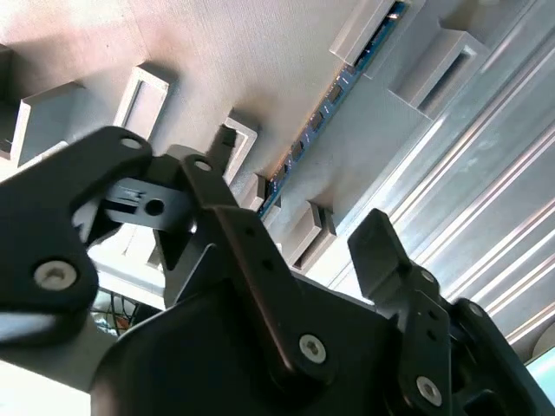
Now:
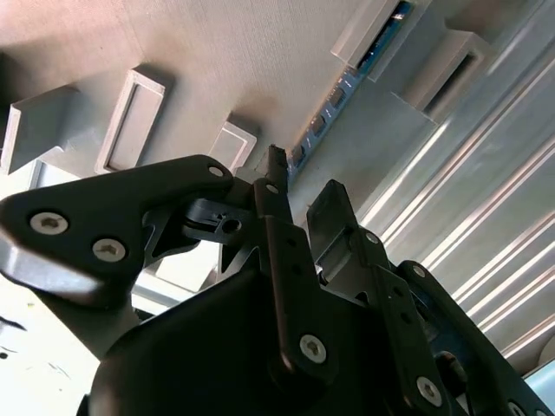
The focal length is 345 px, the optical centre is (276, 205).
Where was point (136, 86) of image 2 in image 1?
[141, 82]
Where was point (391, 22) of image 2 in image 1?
[386, 21]
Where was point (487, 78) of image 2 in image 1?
[481, 76]
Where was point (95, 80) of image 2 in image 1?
[101, 76]
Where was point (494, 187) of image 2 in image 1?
[488, 182]
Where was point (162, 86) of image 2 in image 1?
[166, 82]
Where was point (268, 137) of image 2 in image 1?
[268, 133]
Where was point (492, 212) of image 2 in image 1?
[487, 207]
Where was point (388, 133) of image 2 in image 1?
[384, 129]
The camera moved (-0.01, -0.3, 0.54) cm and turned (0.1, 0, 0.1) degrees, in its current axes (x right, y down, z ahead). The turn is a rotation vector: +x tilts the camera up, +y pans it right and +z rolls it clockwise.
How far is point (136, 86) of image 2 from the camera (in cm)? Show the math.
In image 1: (141, 82)
Lens distortion: small
Without the rotation = (141, 82) rotated by (-0.1, 0, -0.1) degrees = (141, 83)
Shift in x = 141 − 136 = 5 px, too small to triangulate
Depth by eye ≈ 15.4 cm
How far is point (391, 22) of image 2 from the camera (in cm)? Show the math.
In image 1: (386, 21)
Lens distortion: small
Without the rotation = (386, 21) rotated by (-0.1, 0, -0.1) degrees = (386, 22)
Shift in x = 386 − 391 = -5 px, too small to triangulate
Depth by eye ≈ 13.2 cm
